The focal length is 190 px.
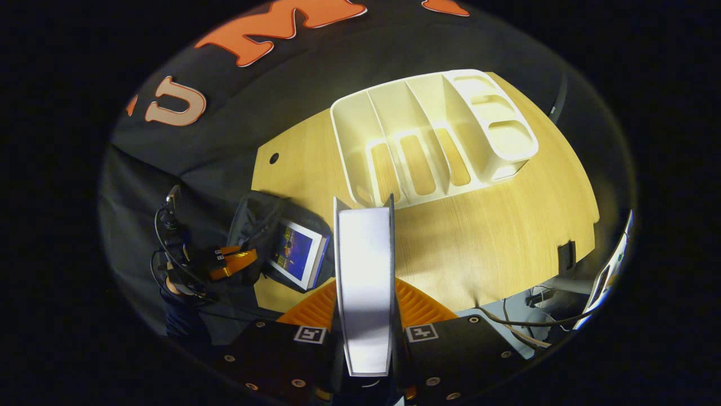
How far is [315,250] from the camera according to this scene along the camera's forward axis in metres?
0.389

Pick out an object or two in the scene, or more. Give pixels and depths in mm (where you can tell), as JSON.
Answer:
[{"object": "wooden table", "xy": [495, 231], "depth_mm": 288}, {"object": "grey-covered book", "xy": [364, 282], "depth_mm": 110}, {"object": "cream bookshelf", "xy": [434, 141]}, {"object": "blue-covered book", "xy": [296, 254], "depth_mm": 417}]

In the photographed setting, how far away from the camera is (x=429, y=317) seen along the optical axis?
0.267 feet

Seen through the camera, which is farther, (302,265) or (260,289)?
(260,289)

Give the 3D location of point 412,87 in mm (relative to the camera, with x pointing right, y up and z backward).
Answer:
(102, 270, -269)

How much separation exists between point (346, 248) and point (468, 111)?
0.315m

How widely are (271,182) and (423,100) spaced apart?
1.914 ft

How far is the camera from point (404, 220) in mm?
375

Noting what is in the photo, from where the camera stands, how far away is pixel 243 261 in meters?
0.308

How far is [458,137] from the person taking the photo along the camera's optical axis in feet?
1.162

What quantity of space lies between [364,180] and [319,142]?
29.6cm

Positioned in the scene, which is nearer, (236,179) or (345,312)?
(345,312)

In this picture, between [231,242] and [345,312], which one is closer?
[345,312]

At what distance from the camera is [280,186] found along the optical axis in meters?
0.587

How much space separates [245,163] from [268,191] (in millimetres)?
412

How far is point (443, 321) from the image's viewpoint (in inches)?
2.68

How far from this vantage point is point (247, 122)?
1.707 ft

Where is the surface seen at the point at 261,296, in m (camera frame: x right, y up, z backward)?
(-0.376, -0.378, -0.531)
